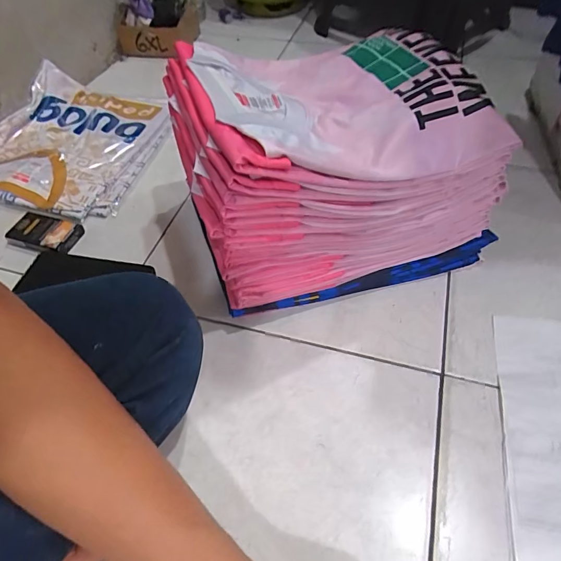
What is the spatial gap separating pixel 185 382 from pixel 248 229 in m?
0.142

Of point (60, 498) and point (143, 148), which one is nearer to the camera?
point (60, 498)

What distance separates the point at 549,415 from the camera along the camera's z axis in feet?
1.309

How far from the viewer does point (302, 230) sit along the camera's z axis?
38.8 centimetres

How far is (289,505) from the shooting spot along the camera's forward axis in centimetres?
37.0

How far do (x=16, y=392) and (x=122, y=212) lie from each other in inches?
17.22

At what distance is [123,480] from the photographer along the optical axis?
24.0cm

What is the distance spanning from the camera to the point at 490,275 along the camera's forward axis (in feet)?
1.654

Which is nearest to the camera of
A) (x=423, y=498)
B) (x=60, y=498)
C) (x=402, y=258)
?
(x=60, y=498)

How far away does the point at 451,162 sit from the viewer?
1.274 ft

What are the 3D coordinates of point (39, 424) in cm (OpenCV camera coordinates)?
(-13.2, 7.9, 22.4)

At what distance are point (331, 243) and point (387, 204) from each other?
68 millimetres

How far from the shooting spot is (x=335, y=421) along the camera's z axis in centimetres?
41.6

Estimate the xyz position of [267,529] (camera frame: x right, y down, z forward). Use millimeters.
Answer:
(-11, 220, 360)

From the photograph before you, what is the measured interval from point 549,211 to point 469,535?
17.11 inches

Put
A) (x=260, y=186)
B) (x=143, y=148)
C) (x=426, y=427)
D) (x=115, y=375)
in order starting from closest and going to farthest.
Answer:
1. (x=115, y=375)
2. (x=260, y=186)
3. (x=426, y=427)
4. (x=143, y=148)

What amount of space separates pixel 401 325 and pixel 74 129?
0.659 m

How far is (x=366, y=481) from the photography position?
377 millimetres

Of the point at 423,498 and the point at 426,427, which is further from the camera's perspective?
the point at 426,427

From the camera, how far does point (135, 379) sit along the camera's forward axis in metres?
0.299

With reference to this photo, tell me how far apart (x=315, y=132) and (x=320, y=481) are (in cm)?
33.8

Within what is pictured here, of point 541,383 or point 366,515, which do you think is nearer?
point 366,515

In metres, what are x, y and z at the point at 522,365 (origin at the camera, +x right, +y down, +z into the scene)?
(0.256, 0.090, 0.432)
